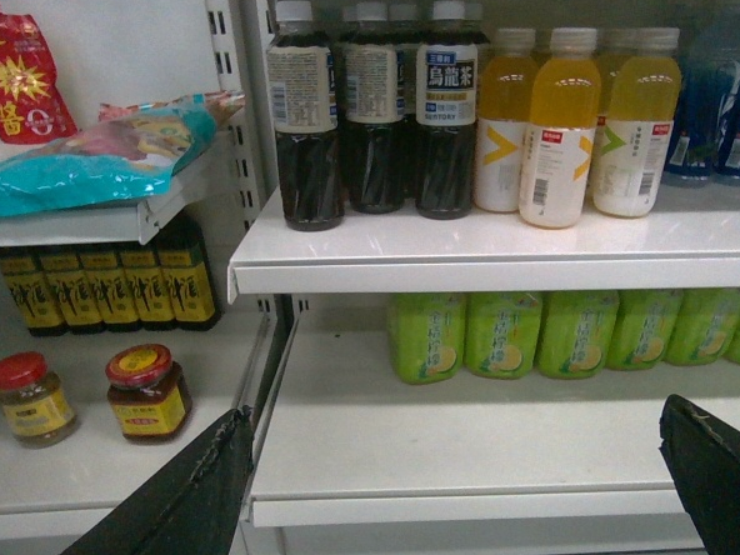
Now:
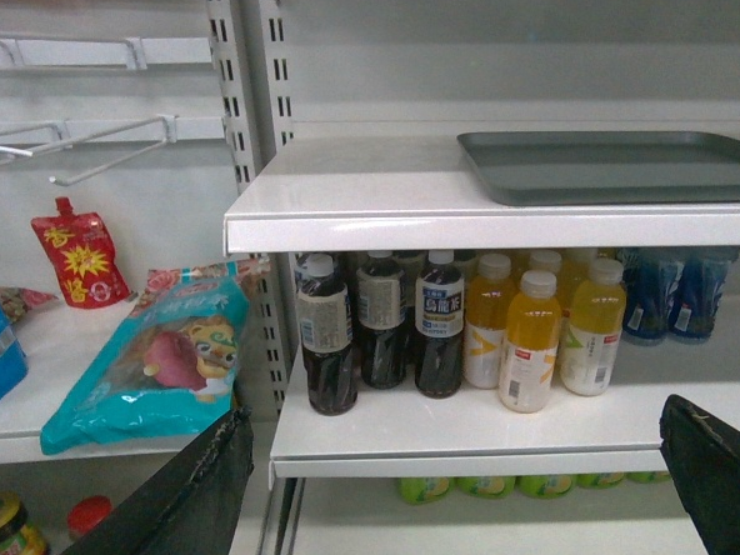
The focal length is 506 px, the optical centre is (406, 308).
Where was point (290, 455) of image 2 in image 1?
[256, 261]
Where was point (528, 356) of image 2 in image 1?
[559, 138]
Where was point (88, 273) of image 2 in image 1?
[22, 95]
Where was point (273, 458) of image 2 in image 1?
[234, 263]
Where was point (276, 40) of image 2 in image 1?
out of view
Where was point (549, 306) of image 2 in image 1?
[587, 71]
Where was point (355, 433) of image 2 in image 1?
[340, 245]
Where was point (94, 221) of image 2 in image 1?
[28, 26]
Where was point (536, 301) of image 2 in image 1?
[571, 62]
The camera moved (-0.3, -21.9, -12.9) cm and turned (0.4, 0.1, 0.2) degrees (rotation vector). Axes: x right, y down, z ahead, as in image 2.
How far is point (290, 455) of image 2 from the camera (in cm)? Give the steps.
Same point in image 1: (256, 261)
Lens distortion: small
Corrected for the turn = (256, 261) rotated by (-0.4, -0.1, -0.2) degrees = (255, 265)
Parallax in y = 265 − 455 = -190 px
Pixels from centre = 265 − 308 = -43 px
Depth = (focal length × move down − pixels from centre × move ahead) ÷ parallax = (506 × (-21.9) − (-43) × (-12.9)) ÷ (-190) = (-11081.4 − 554.7) ÷ (-190) = -11636.1 ÷ (-190) = 61.2 cm
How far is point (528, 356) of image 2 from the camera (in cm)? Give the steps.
Same point in image 1: (559, 138)
Lens distortion: small
Corrected for the turn = (559, 138) rotated by (-0.4, -0.1, -0.2) degrees = (557, 141)
Parallax in y = 141 − 356 = -215 px
Pixels from centre = 141 − 308 = -167 px
Depth = (focal length × move down − pixels from centre × move ahead) ÷ parallax = (506 × (-21.9) − (-167) × (-12.9)) ÷ (-215) = (-11081.4 − 2154.3) ÷ (-215) = -13235.7 ÷ (-215) = 61.6 cm
